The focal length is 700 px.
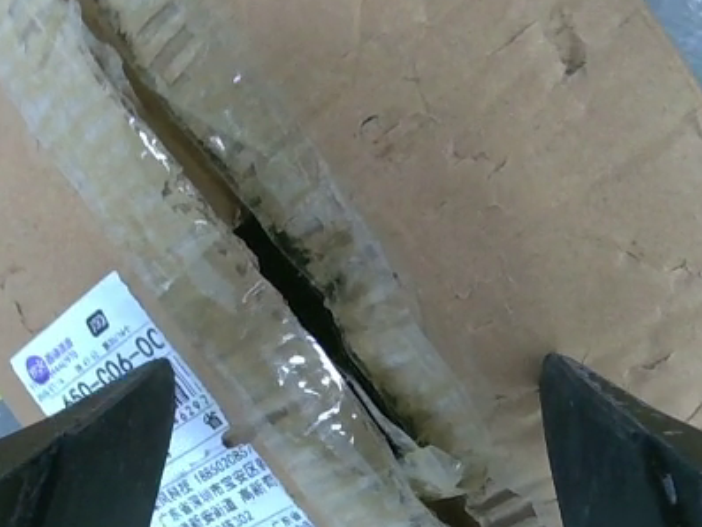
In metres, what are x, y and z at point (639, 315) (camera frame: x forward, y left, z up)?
(0.144, -0.061, -0.011)

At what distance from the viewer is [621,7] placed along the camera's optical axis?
0.135m

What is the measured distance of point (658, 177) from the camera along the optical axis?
0.457ft

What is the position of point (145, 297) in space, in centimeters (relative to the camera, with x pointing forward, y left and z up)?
(15.1, 4.4, -0.8)

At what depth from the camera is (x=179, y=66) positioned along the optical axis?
0.496 ft

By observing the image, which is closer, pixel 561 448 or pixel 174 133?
pixel 561 448

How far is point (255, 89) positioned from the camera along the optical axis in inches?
5.90

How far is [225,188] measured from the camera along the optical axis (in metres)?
0.151

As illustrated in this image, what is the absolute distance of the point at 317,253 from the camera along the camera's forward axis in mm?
151

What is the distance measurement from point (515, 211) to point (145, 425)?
0.280ft

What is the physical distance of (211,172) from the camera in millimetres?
152

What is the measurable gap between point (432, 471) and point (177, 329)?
2.46 inches

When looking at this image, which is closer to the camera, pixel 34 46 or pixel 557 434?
pixel 557 434

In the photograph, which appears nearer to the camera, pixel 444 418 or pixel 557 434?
pixel 557 434

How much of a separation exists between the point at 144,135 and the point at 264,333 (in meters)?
0.049

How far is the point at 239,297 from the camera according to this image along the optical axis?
144mm

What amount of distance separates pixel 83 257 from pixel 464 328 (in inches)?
3.41

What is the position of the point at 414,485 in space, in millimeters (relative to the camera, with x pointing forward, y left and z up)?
(149, -14, -48)

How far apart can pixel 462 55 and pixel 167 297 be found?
0.080m

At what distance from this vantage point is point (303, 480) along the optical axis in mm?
149

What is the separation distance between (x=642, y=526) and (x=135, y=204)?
11.4cm
